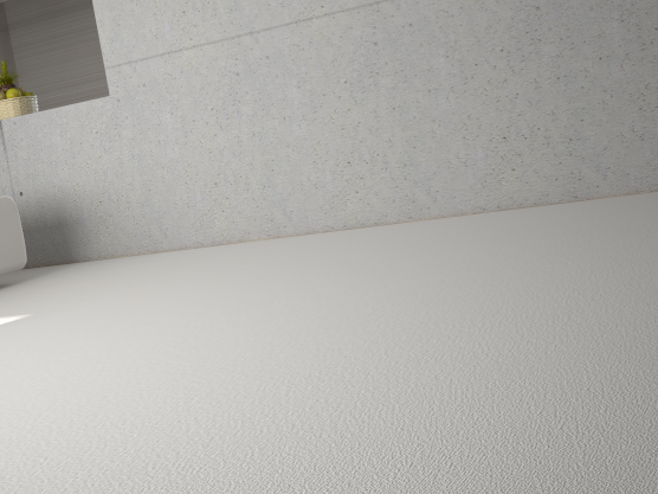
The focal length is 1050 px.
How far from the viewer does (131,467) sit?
2.19 meters

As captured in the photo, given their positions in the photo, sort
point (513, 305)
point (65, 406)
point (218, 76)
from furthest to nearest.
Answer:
1. point (218, 76)
2. point (513, 305)
3. point (65, 406)

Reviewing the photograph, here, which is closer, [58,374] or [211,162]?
[58,374]

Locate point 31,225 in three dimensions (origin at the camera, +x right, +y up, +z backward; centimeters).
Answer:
(-198, 13, -684)

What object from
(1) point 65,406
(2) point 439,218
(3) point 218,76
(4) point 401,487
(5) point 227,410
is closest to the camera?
(4) point 401,487

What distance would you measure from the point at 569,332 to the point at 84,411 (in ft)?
4.08

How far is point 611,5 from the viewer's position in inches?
199

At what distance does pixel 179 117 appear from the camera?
6200 mm

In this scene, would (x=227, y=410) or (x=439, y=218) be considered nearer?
(x=227, y=410)

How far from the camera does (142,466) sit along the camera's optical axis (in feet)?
7.17

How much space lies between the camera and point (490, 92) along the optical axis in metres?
5.38

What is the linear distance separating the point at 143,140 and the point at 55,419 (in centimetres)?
383

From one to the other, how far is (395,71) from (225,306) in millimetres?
2094

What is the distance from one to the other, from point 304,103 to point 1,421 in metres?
3.39

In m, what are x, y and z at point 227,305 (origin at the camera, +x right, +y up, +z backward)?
(-0.39, -0.22, -4.01)

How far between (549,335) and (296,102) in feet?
11.1

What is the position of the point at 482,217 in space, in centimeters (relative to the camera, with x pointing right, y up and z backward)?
(76, 15, -533)

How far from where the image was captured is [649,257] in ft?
11.5

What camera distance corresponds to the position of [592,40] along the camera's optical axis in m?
5.13

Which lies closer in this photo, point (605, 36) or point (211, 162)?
point (605, 36)

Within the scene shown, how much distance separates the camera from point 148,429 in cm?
246

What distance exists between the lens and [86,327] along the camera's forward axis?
4.06 metres

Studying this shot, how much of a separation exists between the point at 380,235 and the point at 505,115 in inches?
34.7
